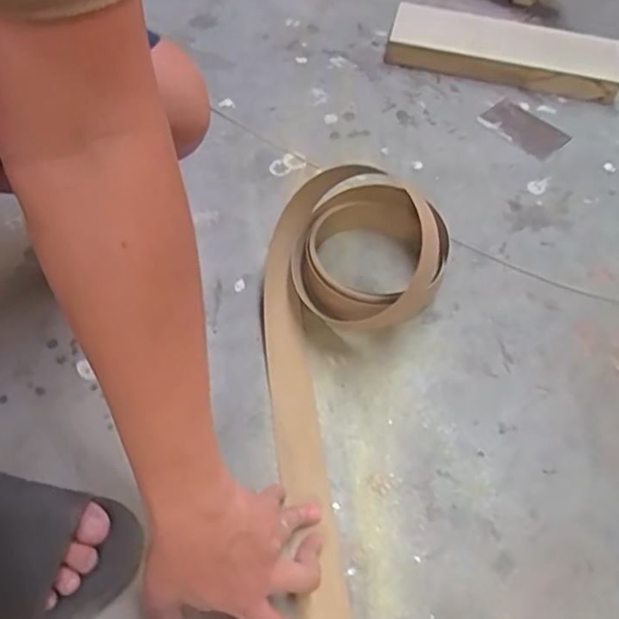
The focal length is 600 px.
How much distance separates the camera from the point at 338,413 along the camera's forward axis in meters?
0.602

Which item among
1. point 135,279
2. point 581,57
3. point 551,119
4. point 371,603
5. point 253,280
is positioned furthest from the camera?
point 581,57

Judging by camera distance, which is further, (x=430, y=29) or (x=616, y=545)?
(x=430, y=29)

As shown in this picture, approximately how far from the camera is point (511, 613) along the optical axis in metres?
0.509

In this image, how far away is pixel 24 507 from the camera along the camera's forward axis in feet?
1.606

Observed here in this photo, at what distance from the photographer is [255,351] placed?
2.080ft

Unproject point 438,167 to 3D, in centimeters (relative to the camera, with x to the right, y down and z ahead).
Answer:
(17.7, -19.6, 82.2)

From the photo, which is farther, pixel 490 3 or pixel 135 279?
pixel 490 3

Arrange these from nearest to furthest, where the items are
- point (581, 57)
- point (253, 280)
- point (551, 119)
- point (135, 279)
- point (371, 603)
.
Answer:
point (135, 279)
point (371, 603)
point (253, 280)
point (551, 119)
point (581, 57)

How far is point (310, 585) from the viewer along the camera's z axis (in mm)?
476

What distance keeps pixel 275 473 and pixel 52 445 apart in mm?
210

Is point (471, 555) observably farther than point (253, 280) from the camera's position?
No

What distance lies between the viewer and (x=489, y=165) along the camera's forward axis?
80.5 centimetres

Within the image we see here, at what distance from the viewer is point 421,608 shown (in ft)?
1.668

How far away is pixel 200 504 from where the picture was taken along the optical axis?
0.399m

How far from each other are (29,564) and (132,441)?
0.193 m

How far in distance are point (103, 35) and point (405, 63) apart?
0.726 m

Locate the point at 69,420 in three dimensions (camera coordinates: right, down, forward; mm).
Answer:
(-231, 106, 572)

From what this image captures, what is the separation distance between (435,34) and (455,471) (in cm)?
71.1

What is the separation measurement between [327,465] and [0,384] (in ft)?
1.089

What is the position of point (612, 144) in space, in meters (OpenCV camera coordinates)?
(0.428, -0.234, 0.849)

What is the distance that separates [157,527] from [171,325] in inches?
5.71

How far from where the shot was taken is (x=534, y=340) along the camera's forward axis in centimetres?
66.5
